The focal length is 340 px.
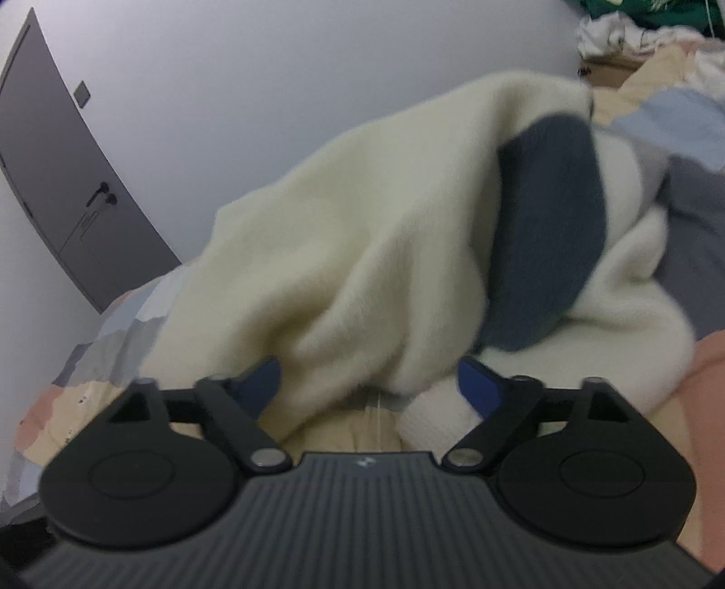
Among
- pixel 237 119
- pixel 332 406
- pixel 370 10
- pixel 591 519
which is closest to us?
pixel 591 519

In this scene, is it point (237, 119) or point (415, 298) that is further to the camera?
point (237, 119)

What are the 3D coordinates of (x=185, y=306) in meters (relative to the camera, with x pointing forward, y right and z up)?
(0.201, -0.119, -0.014)

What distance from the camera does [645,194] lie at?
14.7 centimetres

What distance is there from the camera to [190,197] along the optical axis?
1.100m

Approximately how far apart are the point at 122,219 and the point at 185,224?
12.93 inches

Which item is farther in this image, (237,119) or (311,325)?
(237,119)

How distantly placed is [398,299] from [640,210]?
15.5 cm

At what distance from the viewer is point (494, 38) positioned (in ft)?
2.427

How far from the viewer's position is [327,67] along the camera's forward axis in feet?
2.736

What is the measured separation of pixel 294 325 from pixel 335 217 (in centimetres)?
7.9

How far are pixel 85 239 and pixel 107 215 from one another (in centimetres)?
24.5

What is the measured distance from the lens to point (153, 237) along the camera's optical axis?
3.920 ft

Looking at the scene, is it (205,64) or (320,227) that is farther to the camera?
(205,64)

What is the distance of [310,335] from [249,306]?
0.125 feet

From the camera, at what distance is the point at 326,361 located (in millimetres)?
191

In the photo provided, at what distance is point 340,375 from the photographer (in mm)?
192

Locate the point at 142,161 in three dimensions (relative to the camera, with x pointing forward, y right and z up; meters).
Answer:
(1.004, -0.831, 0.458)

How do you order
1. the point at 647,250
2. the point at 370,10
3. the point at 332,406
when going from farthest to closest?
the point at 370,10
the point at 332,406
the point at 647,250

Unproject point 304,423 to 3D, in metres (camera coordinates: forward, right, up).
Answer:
(0.212, -0.042, -0.092)

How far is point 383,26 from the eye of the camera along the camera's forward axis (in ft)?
2.459

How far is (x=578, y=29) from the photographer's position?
2.168ft

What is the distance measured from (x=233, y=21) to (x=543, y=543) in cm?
115.5
